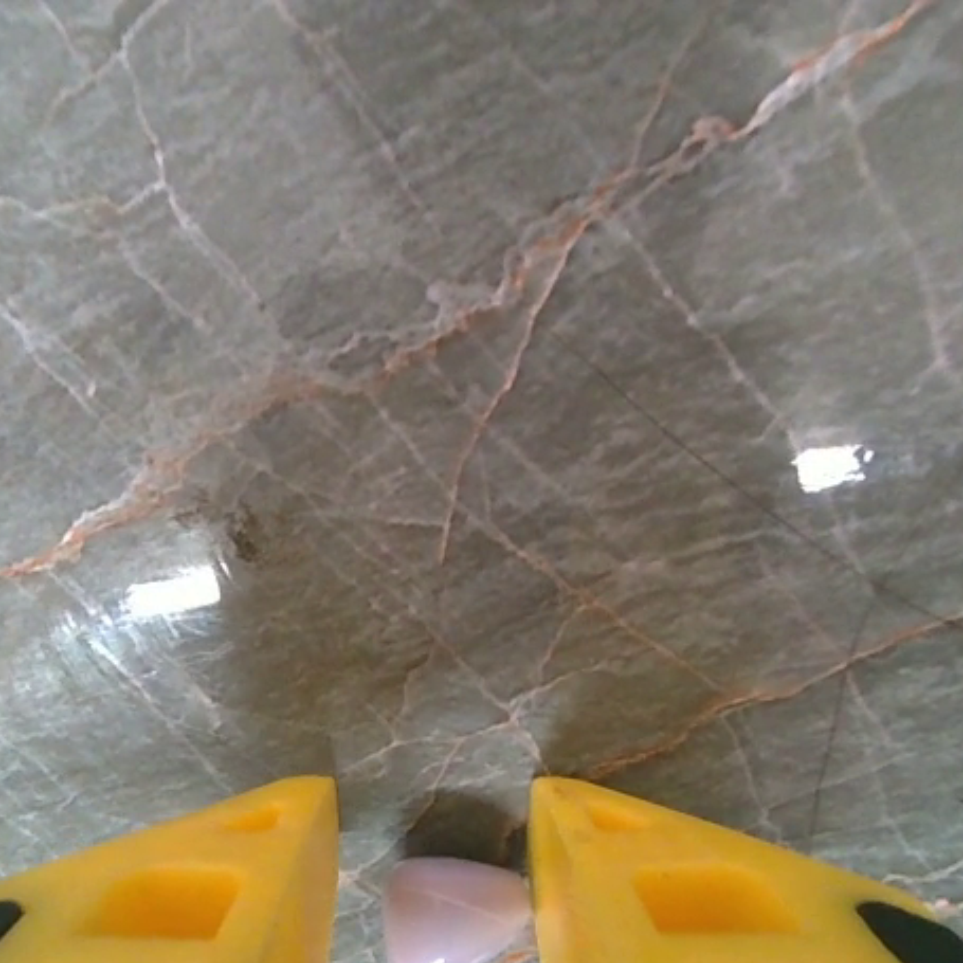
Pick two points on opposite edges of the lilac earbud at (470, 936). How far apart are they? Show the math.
True size: about 1.6 cm
Endpoints: (386, 936), (528, 936)
Size in the image = 528 - 386 = 142 px
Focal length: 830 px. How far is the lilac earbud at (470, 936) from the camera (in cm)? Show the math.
Depth = focal length * true size / size in the image = 830 * 1.6 / 142 = 9.4 cm
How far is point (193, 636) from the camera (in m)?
0.08
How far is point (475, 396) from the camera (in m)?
0.07
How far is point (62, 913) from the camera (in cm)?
6.2
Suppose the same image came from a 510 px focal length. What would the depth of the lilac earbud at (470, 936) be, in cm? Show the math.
Depth = focal length * true size / size in the image = 510 * 1.6 / 142 = 5.7 cm
